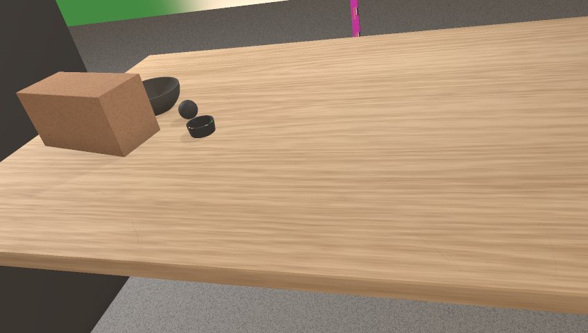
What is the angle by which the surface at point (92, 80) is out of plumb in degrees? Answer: 90
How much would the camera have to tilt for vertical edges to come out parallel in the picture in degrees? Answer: 33
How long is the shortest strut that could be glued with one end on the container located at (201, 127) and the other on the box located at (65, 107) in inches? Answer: 3.0
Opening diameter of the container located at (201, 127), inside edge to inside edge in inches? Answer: 1.9
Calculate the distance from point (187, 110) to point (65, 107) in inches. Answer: 8.7
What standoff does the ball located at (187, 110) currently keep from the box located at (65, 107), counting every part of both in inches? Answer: 1.9
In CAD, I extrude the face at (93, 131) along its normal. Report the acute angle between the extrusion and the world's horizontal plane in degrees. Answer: 0
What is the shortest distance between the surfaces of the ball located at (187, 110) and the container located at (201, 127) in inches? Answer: 1.4
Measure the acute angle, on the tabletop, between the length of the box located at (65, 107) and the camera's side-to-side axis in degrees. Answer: 26
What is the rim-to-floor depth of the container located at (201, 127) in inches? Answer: 0.8
